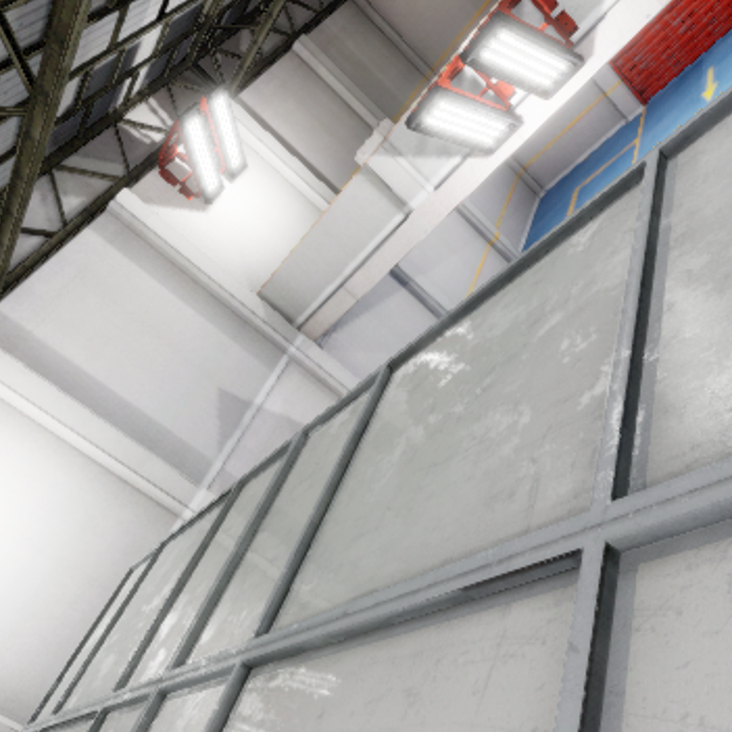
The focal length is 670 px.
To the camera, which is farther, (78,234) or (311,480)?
(78,234)

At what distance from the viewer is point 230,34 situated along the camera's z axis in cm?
1652

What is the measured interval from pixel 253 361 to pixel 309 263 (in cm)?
203

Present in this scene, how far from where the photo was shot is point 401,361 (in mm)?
4052

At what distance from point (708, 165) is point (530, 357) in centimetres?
90

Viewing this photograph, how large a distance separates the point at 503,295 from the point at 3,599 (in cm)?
792

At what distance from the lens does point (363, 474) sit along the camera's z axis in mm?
3242

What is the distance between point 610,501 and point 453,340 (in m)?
2.06

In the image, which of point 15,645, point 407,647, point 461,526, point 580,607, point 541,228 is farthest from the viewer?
point 541,228

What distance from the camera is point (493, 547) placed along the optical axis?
177cm

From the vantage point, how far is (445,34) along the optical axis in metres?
20.6

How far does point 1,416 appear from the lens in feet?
30.9

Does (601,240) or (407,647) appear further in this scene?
(601,240)

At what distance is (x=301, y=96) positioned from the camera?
17.1 m

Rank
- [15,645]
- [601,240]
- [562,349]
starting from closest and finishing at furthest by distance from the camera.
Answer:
[562,349] < [601,240] < [15,645]

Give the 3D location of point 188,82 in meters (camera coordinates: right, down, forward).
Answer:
(-3.65, -5.73, 15.06)

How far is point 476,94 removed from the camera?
9327 mm

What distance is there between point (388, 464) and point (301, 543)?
589 mm

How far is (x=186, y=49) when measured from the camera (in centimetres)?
1494

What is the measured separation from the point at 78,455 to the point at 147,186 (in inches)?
218

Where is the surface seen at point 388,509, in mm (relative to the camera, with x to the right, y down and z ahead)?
(96, 603, 2684)

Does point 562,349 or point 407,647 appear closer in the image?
point 407,647

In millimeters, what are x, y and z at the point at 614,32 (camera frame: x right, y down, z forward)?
(2901, -3789, 8311)
